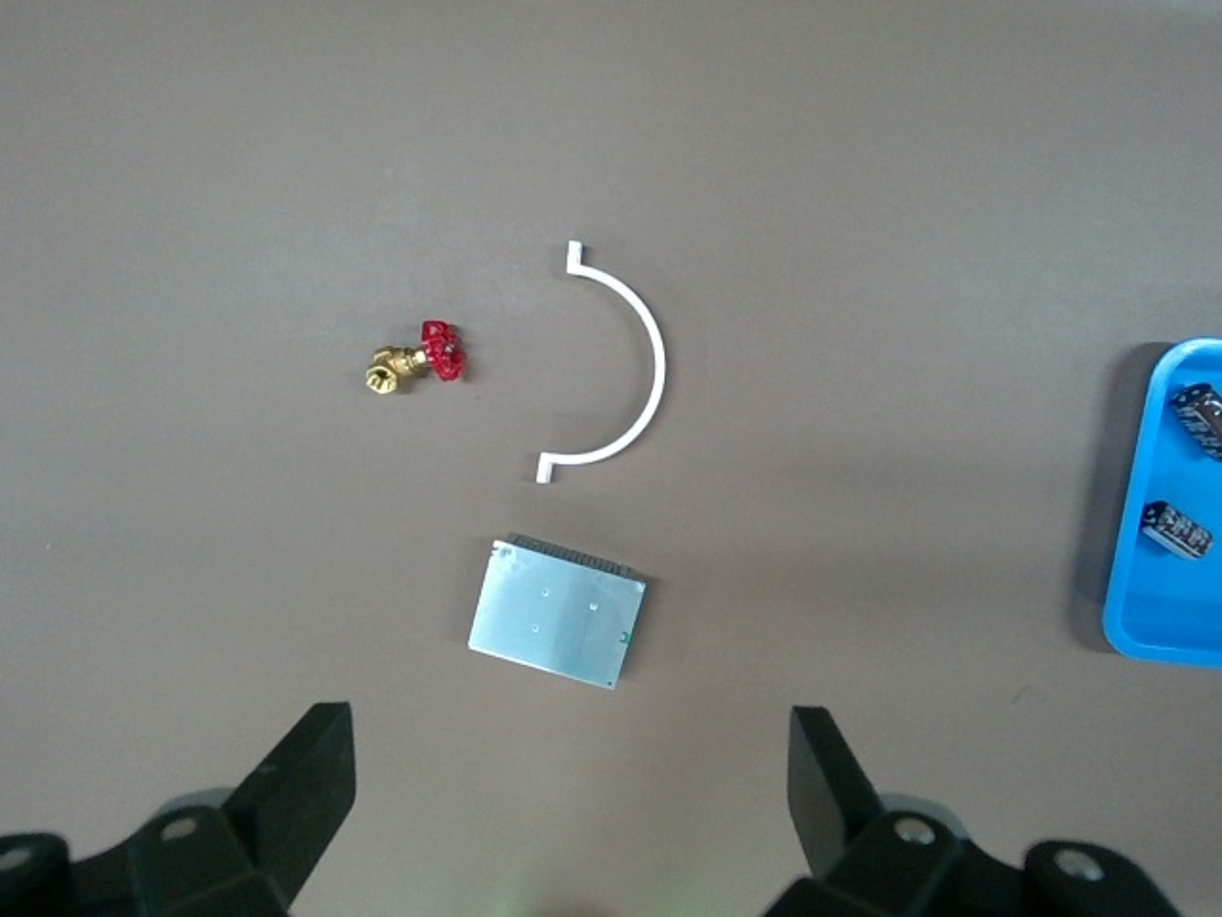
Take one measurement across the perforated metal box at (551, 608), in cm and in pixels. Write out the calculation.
Real size ≈ 12.9 cm
Edges: (484, 588), (632, 632)
Size in the image = √((632 - 484)² + (632 - 588)²) = 154 px
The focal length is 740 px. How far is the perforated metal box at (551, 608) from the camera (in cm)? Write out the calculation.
Distance = focal length · real size / size in the image = 740 · 12.9 / 154 = 62.0 cm
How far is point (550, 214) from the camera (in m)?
0.608
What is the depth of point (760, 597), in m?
0.646
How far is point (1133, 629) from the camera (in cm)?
61.5
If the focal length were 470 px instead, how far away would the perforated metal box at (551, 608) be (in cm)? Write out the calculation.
Distance = focal length · real size / size in the image = 470 · 12.9 / 154 = 39.4 cm
